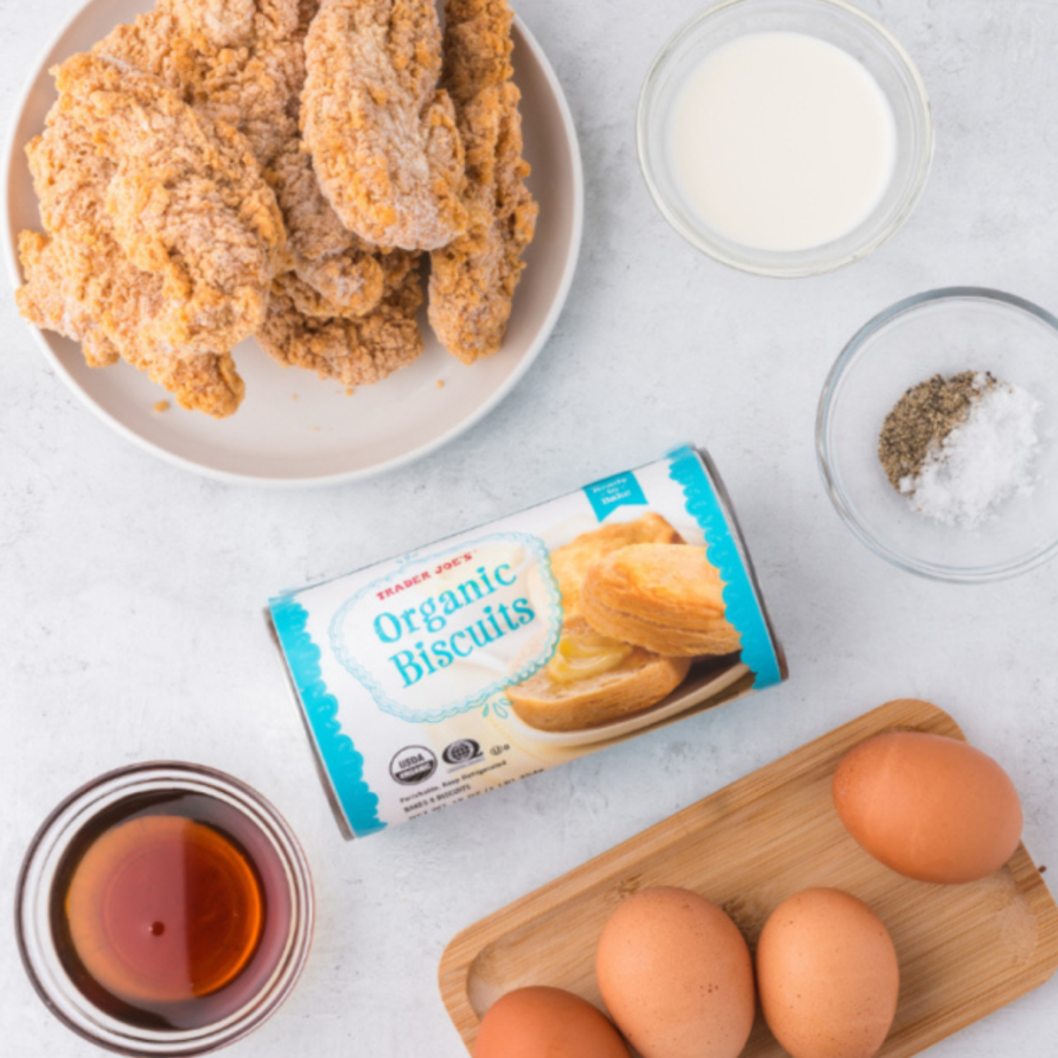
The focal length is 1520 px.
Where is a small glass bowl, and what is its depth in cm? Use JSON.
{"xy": [52, 863], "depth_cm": 46.9}
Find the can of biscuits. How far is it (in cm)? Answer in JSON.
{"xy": [526, 643], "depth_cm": 45.4}
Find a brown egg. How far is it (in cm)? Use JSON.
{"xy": [929, 806], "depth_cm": 46.3}
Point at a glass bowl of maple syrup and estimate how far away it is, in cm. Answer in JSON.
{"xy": [163, 911], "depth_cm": 47.3}
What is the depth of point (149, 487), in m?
0.53
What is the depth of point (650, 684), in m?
0.46
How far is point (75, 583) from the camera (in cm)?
52.6
